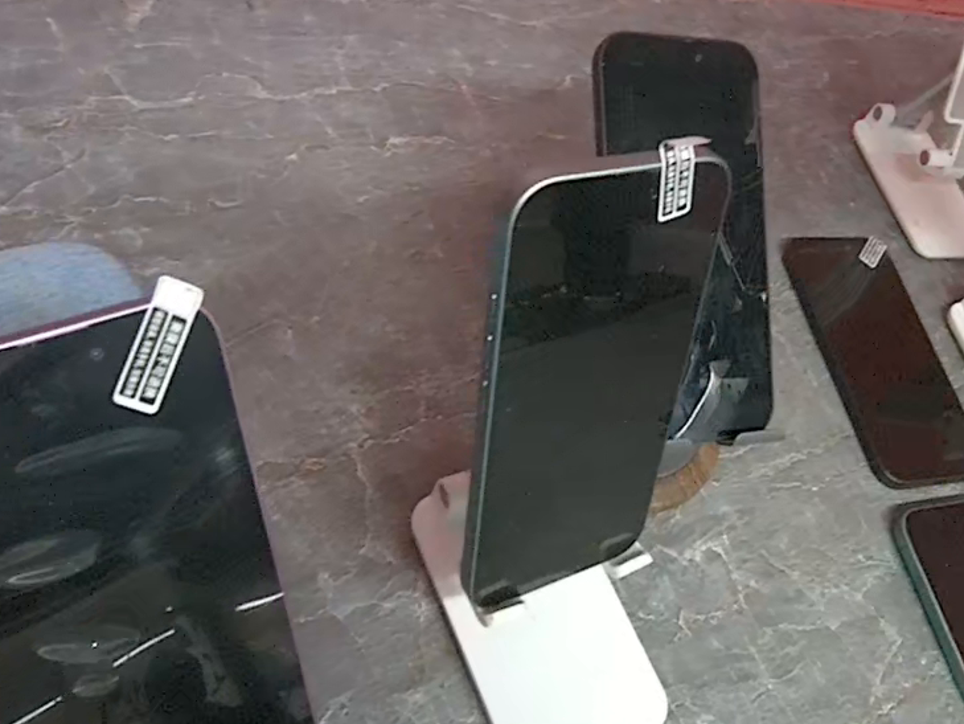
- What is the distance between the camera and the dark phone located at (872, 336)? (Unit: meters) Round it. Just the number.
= 0.49
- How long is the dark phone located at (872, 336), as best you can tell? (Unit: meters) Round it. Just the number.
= 0.15
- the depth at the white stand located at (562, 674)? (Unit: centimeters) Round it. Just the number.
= 33
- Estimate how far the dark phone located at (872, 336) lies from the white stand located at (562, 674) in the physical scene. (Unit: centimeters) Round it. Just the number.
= 26
